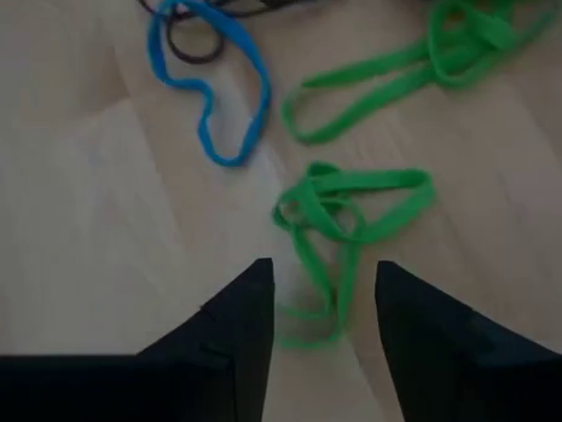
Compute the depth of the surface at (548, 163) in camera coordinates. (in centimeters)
approximately 12.5 centimetres
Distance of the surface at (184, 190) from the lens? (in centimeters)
approximately 15.0 centimetres
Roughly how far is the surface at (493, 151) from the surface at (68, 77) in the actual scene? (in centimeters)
approximately 17.2 centimetres
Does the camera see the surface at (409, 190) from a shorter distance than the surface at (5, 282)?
yes
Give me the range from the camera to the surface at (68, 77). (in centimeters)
approximately 17.0 centimetres
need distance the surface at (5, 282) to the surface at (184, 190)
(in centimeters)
approximately 8.6 centimetres
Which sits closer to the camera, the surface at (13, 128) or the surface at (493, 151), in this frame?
the surface at (493, 151)
